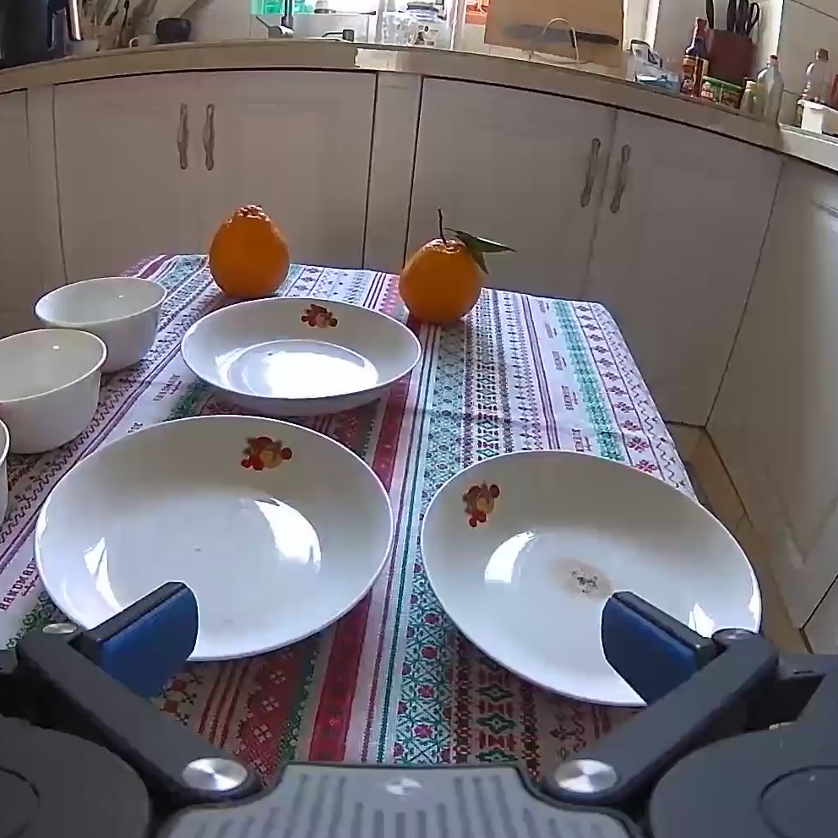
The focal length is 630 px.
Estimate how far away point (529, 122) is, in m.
1.085
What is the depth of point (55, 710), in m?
0.071
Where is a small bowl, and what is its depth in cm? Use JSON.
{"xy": [40, 377], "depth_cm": 40.2}
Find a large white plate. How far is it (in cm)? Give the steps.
Pixel: (285, 358)
Edge pixels: (183, 356), (419, 356)
Apparent size = 419 - 183 = 236 px
Physical size ~ 17.9 cm
Distance = focal length * physical size / apparent size = 630 * 17.9 / 236 = 47.8 cm
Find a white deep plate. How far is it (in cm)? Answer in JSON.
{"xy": [575, 530], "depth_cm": 36.0}
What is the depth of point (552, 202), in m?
1.172
